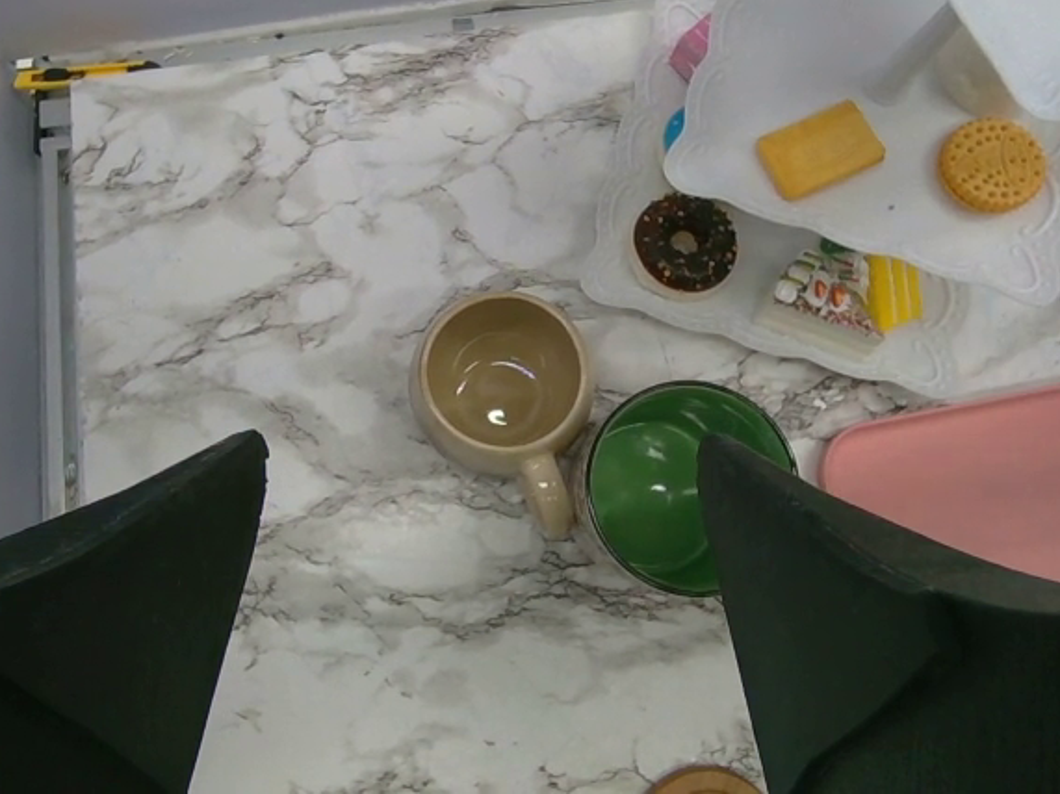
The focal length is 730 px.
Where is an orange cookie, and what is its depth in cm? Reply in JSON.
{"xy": [992, 162], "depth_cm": 35.4}
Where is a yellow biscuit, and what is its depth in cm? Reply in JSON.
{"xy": [830, 145], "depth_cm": 35.5}
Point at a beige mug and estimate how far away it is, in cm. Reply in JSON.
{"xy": [500, 390], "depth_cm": 44.4}
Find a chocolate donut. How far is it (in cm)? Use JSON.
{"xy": [685, 242], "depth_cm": 46.3}
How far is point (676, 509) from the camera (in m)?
0.436
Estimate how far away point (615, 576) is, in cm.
43.7
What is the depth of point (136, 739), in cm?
9.8
